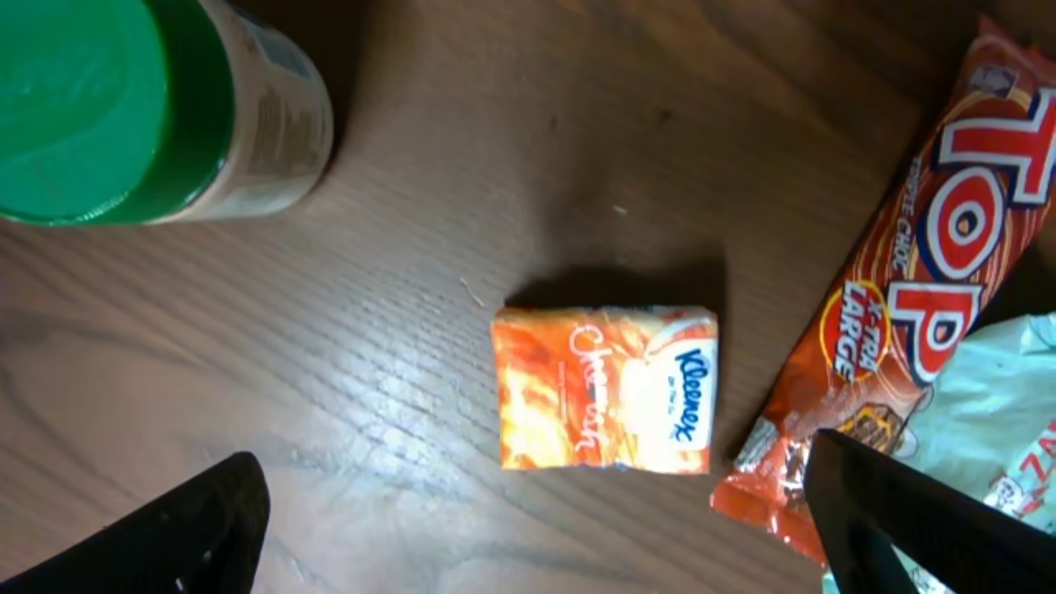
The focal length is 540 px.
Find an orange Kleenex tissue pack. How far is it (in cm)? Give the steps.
Position in the image: (606, 388)
Endpoints: (497, 390), (716, 390)
Size in pixels = 716 - 497 = 219 px
Actual size ≈ 6.8 cm
Depth = focal length * actual size / size in pixels = 540 * 6.8 / 219 = 16.8 cm
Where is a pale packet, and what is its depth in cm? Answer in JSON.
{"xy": [999, 411], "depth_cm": 16.1}
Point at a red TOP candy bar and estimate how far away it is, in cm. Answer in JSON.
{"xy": [916, 282], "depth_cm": 15.8}
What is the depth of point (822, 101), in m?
0.175
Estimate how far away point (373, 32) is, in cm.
18.5
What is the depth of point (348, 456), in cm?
21.5
